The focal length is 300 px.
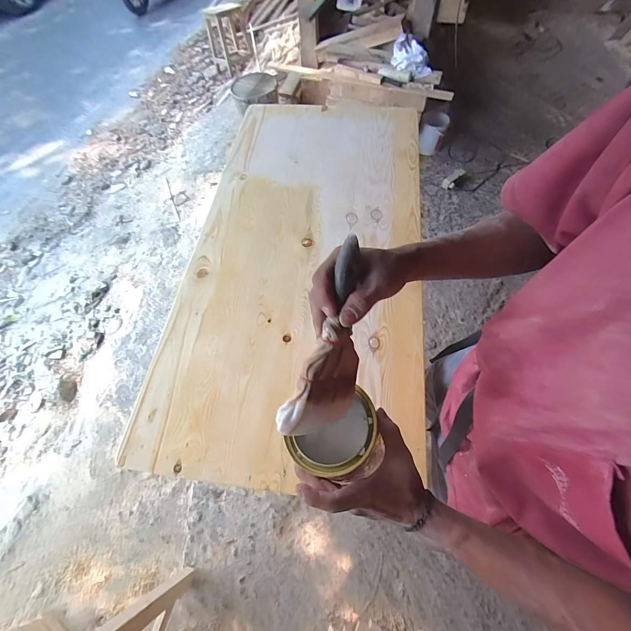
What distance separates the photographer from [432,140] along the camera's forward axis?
200.4cm

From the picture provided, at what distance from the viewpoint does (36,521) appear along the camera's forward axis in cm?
123.6

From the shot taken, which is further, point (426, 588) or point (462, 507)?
point (426, 588)

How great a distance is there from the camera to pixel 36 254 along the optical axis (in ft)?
6.994

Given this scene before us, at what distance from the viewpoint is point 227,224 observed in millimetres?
837

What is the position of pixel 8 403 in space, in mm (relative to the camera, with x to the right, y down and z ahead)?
(-1599, 460, 1588)

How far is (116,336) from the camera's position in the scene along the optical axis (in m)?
1.625

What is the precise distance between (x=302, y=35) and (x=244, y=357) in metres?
2.391

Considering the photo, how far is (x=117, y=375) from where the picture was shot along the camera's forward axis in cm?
147.1

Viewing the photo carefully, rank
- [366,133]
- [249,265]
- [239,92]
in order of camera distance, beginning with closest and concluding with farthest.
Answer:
[249,265] < [366,133] < [239,92]

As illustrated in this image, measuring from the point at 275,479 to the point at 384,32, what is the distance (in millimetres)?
2488

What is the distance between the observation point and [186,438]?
607 millimetres

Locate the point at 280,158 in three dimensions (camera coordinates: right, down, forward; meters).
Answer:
(-0.108, -0.484, 0.939)

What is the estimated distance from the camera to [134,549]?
117.8cm

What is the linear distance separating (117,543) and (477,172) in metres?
2.702

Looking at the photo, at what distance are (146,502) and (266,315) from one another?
107.3 cm

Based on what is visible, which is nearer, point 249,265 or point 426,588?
point 249,265

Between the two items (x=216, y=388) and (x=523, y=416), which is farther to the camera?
(x=216, y=388)

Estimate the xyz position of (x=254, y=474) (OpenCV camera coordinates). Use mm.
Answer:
(-114, 298, 571)

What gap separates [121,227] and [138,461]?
199.5cm

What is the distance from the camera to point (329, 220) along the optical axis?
0.834 m

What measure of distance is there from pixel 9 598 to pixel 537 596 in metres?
1.770

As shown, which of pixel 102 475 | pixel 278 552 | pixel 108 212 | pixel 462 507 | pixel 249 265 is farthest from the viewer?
pixel 108 212
